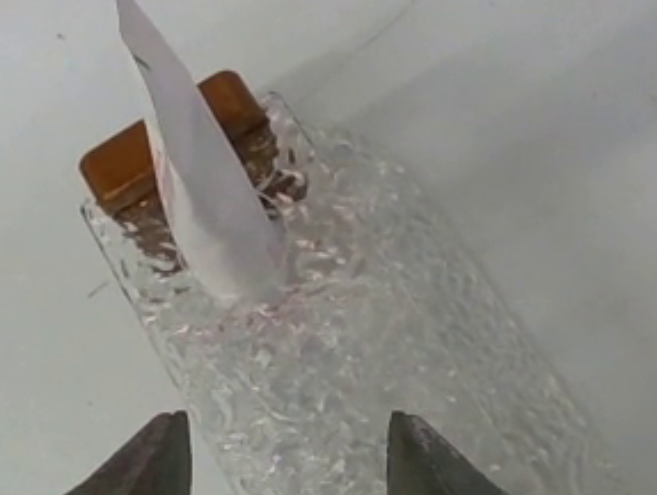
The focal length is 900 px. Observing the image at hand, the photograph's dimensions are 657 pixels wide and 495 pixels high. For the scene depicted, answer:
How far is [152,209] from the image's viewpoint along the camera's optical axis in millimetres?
289

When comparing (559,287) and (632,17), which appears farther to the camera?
(632,17)

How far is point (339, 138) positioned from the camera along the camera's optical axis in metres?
0.369

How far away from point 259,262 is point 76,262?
0.118 m

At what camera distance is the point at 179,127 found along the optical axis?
20.5 centimetres

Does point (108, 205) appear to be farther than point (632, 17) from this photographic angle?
No

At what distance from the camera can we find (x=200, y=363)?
0.340 m

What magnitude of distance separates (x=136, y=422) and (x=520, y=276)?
0.158 metres

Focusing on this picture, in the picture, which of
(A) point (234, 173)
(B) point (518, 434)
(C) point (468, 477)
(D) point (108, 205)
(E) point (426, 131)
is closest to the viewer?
(C) point (468, 477)

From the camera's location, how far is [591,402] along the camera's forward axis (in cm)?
32.6

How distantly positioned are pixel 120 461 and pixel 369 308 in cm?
23.1

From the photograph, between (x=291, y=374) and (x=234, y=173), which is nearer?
(x=234, y=173)

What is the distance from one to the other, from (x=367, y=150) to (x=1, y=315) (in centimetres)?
16.3

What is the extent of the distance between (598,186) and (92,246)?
0.663 feet

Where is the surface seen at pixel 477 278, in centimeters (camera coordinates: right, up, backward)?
(5.6, -1.2, -34.4)

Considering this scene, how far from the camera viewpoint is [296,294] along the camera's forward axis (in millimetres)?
341

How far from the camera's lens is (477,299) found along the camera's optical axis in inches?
13.45

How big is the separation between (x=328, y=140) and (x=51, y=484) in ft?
0.572

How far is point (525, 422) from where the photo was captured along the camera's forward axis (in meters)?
0.325

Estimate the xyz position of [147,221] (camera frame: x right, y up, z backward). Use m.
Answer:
(-0.059, 0.008, -0.290)

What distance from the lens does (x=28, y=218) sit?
1.221ft

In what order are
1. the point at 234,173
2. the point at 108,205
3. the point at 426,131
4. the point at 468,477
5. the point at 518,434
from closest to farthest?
the point at 468,477, the point at 234,173, the point at 108,205, the point at 518,434, the point at 426,131

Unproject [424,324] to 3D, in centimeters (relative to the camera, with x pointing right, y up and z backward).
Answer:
(3.6, -2.9, -33.9)
